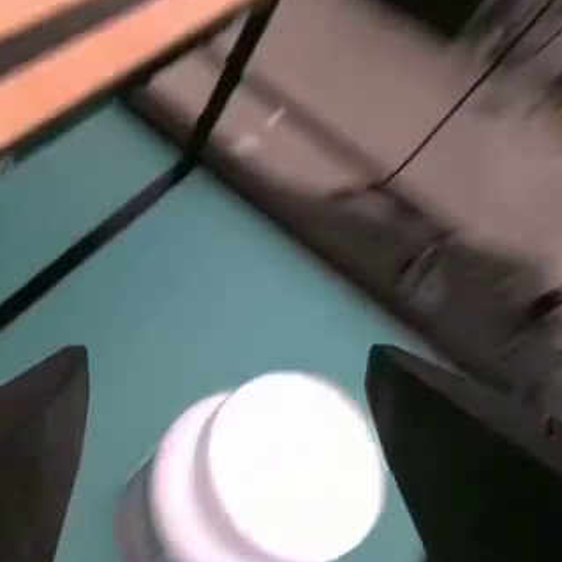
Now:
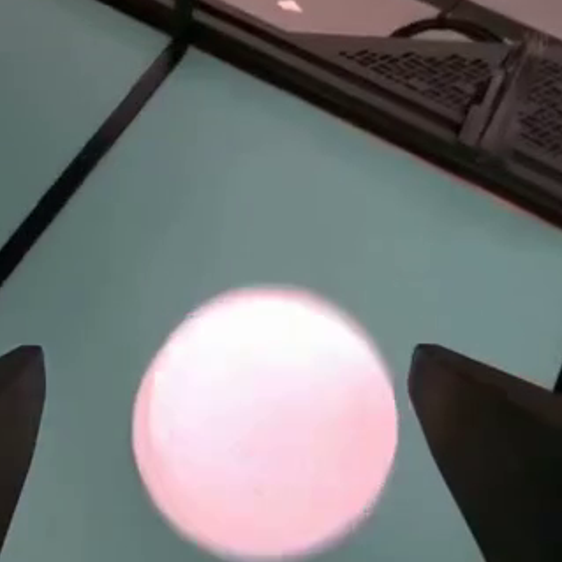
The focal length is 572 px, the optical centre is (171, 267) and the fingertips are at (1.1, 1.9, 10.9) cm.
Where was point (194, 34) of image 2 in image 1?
[202, 156]
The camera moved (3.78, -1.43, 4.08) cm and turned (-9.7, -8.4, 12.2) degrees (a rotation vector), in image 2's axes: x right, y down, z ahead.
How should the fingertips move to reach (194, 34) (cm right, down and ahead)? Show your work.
In image 1: (202, 156)
Lens distortion: small
With the camera's turn undone = (202, 156) rotated by (9.7, 8.4, -12.2) degrees = (254, 35)
Parallax in x = 254 − 194 = 60 px
Pixels from centre = 254 − 171 = 83 px
Depth = (focal length × move right − pixels from centre × move ahead) / parallax = (572 × 3.78 − 83 × 4.08) / 60 = (2162.16 − 338.64) / 60 = 1823.52 / 60 = 30.4 cm
Right of the camera = (x − centre x) × depth / focal length = (194 − 171) × 30.4 / 572 = 1.2 cm
Down from the camera = (y − centre y) × depth / focal length = (34 − 267) × 30.4 / 572 = -12.4 cm
From the fingertips = (right, down, depth) − fingertips = (1.2, -12.4, 30.4) − (1.1, 1.9, 10.9) = (0.1, -14.3, 19.5) cm
Between the fingers? no
